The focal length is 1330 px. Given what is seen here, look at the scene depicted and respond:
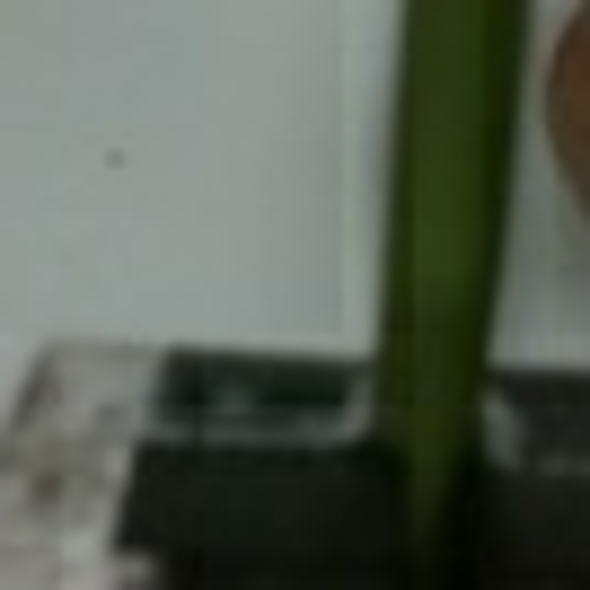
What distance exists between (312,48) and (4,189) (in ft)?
0.31

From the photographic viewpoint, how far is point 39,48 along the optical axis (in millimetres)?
358

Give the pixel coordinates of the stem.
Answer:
(462, 145)

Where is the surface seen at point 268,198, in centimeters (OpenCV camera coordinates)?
(-0.7, -2.7, 37.6)

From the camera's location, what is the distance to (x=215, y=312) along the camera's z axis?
39.2 centimetres

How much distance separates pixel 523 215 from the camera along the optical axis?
0.38 metres

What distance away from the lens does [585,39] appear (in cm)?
33.6

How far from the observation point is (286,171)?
373 mm

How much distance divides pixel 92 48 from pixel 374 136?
0.08 m

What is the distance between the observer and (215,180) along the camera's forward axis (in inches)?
14.72

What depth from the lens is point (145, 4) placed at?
13.88 inches

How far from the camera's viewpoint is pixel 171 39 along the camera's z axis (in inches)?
14.04

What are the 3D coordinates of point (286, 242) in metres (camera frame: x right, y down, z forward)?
(-0.002, -0.015, 0.382)

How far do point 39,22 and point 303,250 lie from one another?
96mm
